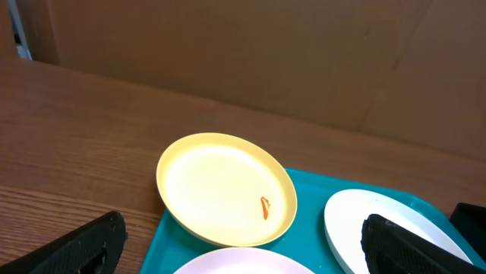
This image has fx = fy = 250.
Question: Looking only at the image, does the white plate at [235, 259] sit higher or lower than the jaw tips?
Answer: The white plate at [235, 259] is lower in the image.

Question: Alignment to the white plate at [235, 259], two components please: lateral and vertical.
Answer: I'd say 0.8 cm to the left and 14.2 cm down.

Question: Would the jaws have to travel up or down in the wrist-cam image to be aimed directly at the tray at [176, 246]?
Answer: Down.

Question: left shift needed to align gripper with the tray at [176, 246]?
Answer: Yes.

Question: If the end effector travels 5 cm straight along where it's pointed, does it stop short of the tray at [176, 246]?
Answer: Yes.

